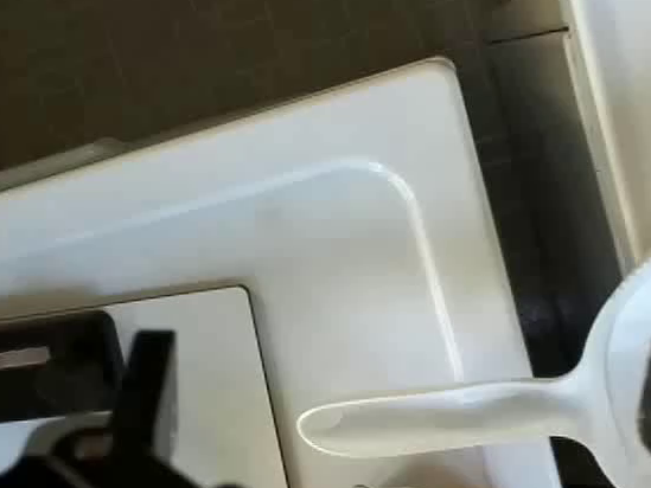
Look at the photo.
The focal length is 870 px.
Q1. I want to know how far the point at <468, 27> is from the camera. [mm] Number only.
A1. 1357

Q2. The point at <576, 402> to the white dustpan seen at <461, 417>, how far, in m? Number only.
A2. 0.054

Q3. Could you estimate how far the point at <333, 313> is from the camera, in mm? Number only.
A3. 504

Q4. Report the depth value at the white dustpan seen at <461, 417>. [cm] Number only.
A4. 43.7

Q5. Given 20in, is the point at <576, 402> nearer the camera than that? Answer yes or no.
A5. yes

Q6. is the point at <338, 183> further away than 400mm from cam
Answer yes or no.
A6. yes

